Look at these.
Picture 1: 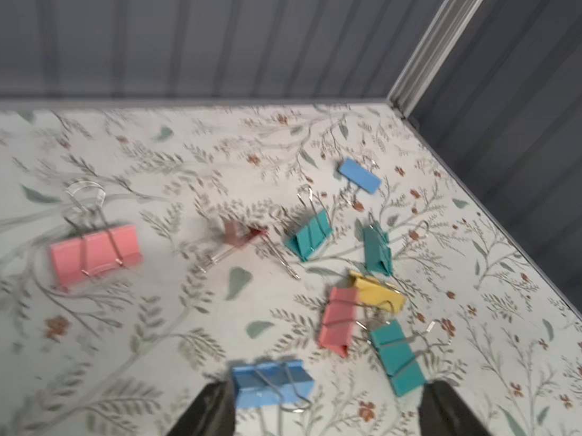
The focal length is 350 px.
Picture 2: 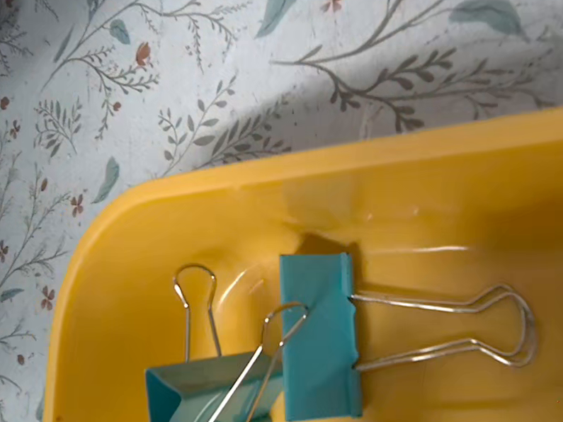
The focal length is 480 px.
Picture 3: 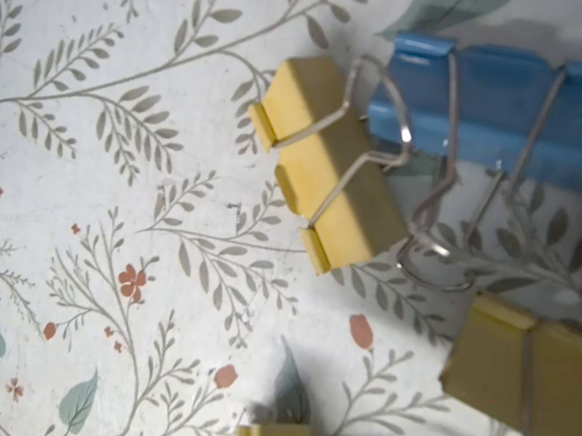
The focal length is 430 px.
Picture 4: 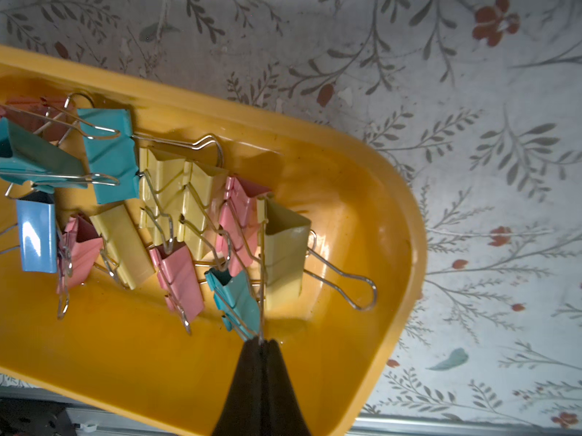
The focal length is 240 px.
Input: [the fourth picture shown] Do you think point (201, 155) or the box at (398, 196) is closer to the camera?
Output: box at (398, 196)
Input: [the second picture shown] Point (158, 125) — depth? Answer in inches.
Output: 10.0
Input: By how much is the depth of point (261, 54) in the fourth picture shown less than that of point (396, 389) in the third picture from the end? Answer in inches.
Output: 1.2
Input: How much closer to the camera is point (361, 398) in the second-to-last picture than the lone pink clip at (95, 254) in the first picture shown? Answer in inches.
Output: 5.0
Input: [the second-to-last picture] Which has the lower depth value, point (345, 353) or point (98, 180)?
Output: point (345, 353)
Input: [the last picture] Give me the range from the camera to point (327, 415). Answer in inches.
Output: 5.1
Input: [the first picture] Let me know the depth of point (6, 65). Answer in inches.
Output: 12.9
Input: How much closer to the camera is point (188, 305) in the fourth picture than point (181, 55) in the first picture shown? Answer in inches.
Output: 9.2
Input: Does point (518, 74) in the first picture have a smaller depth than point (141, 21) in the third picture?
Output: No.
